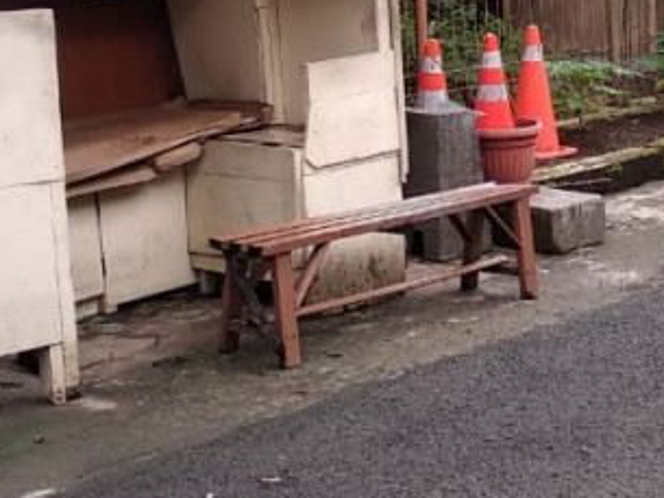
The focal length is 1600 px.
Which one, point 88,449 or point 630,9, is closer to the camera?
point 88,449

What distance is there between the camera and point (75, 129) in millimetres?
8103

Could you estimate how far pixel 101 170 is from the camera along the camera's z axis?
24.3ft

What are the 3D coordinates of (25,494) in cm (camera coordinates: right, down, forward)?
(-105, 85, 567)

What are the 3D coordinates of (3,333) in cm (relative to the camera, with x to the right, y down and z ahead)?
(-129, 33, 646)

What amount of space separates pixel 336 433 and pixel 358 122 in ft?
7.19

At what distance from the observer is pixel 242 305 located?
7224mm

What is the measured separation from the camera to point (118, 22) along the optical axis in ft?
27.8

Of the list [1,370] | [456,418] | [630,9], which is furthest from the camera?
[630,9]

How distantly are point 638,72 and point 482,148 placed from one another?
11.0 ft

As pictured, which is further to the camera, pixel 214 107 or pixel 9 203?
pixel 214 107

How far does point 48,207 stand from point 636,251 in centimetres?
356

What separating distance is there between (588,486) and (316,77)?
2.88 m

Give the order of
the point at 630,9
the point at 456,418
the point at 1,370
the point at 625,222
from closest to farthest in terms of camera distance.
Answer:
the point at 456,418, the point at 1,370, the point at 625,222, the point at 630,9

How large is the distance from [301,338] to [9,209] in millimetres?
1583

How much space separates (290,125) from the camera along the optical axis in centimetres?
816

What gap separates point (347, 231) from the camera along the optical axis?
704 centimetres

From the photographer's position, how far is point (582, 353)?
6.82 metres

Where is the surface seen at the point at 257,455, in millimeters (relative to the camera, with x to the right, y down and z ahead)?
(-264, 746, 5844)

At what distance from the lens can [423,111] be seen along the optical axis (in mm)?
8523

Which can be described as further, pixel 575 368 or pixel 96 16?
pixel 96 16

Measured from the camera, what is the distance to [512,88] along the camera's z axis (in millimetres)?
10597

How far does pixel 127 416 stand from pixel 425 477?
1.50 metres
